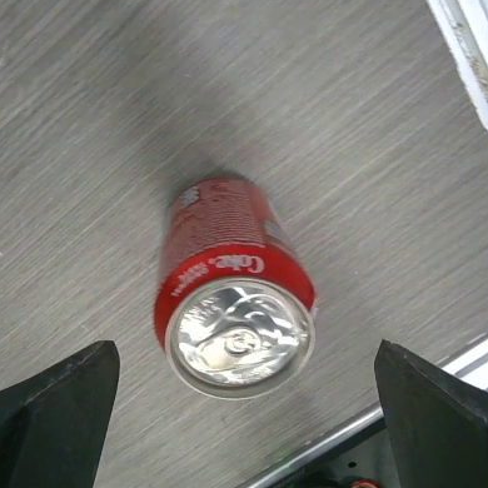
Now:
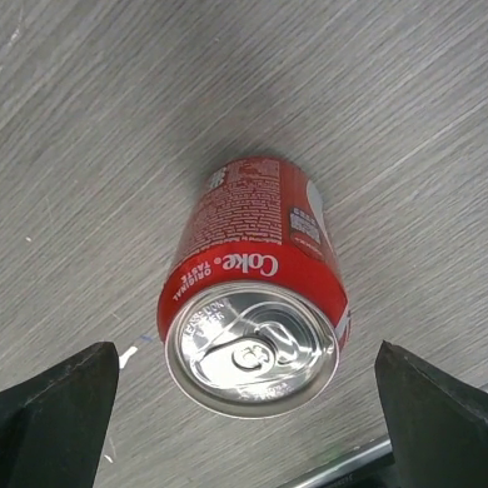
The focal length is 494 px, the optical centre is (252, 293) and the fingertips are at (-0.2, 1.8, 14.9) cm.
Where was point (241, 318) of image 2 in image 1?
[231, 310]
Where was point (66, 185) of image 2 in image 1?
[41, 202]
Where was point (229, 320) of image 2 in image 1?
[221, 312]
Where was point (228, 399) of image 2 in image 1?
[217, 385]
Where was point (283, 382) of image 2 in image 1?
[266, 364]
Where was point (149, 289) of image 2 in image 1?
[118, 300]
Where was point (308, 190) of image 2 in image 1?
[270, 205]
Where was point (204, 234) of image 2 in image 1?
[194, 240]
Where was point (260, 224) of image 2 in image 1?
[242, 231]
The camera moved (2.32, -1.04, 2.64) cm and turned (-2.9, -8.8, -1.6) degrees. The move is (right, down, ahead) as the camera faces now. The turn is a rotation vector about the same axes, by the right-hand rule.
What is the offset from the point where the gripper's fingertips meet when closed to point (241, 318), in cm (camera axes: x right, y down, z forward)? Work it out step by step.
In image 1: (231, 310)
Lens distortion: small
Corrected for the turn = (231, 310) rotated by (2.9, 8.8, 1.6) degrees = (307, 285)
Parallax in x = 307 - 241 = 66 px
Pixels from centre = 307 - 252 = 55 px
Depth = (focal length * move right - pixels from centre * move ahead) / parallax = (494 * 2.32 - 55 * 2.64) / 66 = (1146.08 - 145.2) / 66 = 1000.88 / 66 = 15.2 cm
Right of the camera = (x - centre x) * depth / focal length = (241 - 252) * 15.2 / 494 = -0.3 cm
Down from the camera = (y - centre y) * depth / focal length = (318 - 293) * 15.2 / 494 = 0.8 cm
Offset = (right, down, depth) - fingertips = (-0.3, 0.8, 15.2) - (-0.2, 1.8, 14.9) = (-0.1, -1.0, 0.3) cm
Is that point where the fingertips would close? maybe
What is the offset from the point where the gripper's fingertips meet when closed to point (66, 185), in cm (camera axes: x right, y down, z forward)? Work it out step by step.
In image 1: (41, 202)
Lens distortion: small
Corrected for the turn = (41, 202) rotated by (2.9, 8.8, 1.6) degrees = (127, 177)
Parallax in x = 127 - 66 = 61 px
Pixels from centre = 127 - 252 = -125 px
Depth = (focal length * move right - pixels from centre * move ahead) / parallax = (494 * 2.32 - (-125) * 2.64) / 61 = (1146.08 - (-330)) / 61 = 1476.08 / 61 = 24.2 cm
Right of the camera = (x - centre x) * depth / focal length = (66 - 252) * 24.2 / 494 = -9.1 cm
Down from the camera = (y - centre y) * depth / focal length = (185 - 293) * 24.2 / 494 = -5.3 cm
Offset = (right, down, depth) - fingertips = (-9.1, -5.3, 24.2) - (-0.2, 1.8, 14.9) = (-8.9, -7.1, 9.3) cm
Is that point where the fingertips would close? no
